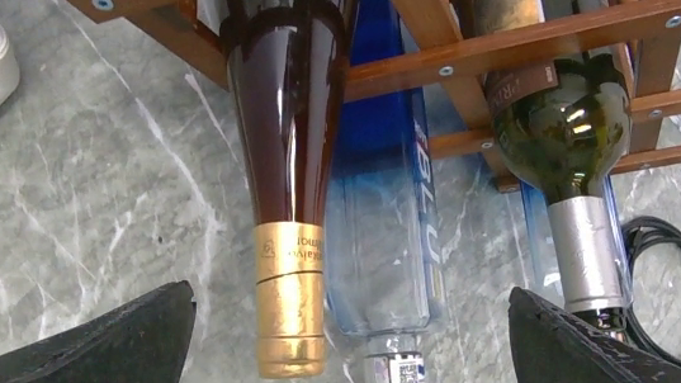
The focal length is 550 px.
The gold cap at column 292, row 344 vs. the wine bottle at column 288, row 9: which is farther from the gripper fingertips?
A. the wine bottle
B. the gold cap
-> A. the wine bottle
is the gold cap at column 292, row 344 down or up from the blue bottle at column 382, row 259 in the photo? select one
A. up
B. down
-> B. down
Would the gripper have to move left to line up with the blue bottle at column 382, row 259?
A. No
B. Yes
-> A. No
